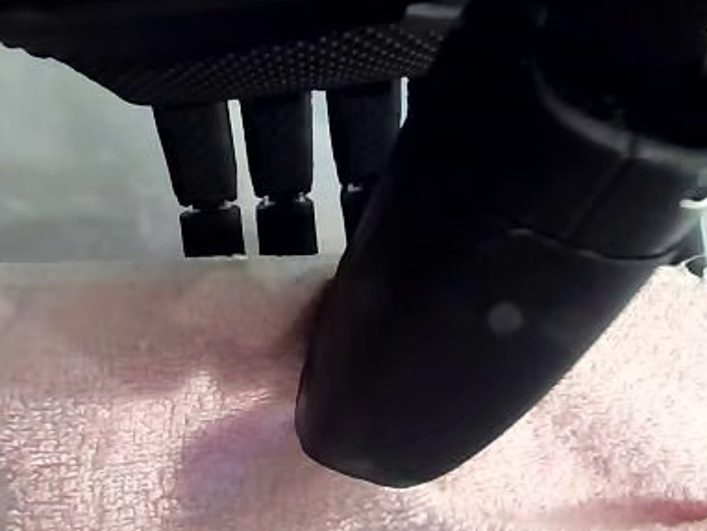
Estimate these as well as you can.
The point at <215, 422> lies at roughly 4.3 inches from the camera.
The estimated depth of the point at <215, 174> from the camera is 5.2 inches.
The estimated depth of the point at <234, 49> from the camera is 2.5 inches.
